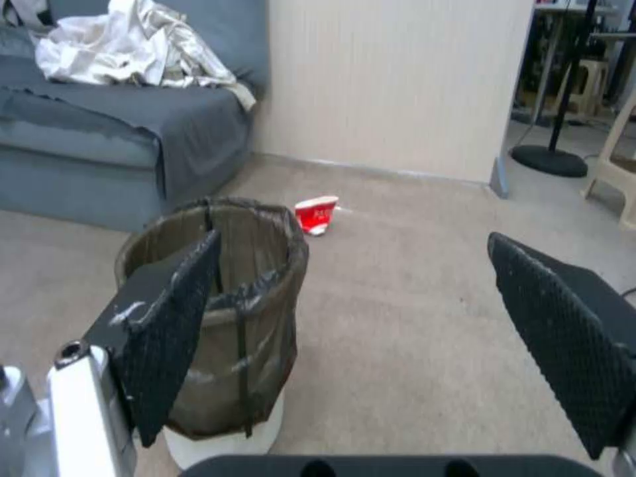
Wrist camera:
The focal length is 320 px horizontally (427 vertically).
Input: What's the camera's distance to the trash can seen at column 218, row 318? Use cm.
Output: 35.6 cm from the camera.
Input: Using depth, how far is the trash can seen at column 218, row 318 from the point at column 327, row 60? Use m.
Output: ~1.260 m
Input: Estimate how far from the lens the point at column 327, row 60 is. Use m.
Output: Close to 1.414 m.
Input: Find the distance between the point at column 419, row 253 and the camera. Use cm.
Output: I'd estimate 99.8 cm.
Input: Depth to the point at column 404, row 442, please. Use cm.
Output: Depth: 52.6 cm.
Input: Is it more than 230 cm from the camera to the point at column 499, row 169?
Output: No.
